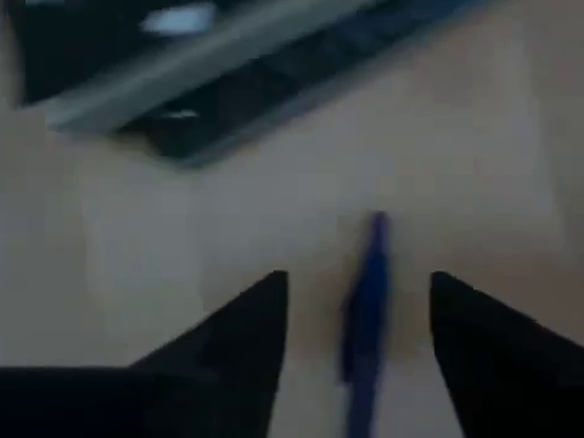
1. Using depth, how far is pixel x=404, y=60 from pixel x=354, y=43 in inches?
0.6 inches.
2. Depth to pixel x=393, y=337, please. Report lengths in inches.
4.3 inches.
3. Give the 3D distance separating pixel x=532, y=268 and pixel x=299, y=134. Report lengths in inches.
3.0 inches.
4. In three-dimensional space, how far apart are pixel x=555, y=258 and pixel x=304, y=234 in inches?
2.8 inches.
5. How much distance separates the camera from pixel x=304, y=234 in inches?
4.6 inches.
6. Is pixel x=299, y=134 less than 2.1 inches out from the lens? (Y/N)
N.
